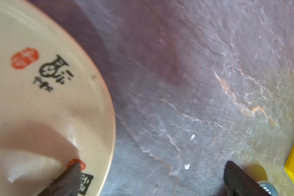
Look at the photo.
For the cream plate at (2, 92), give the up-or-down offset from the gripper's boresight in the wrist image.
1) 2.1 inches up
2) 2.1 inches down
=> 1)
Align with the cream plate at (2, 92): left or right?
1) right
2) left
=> 2)
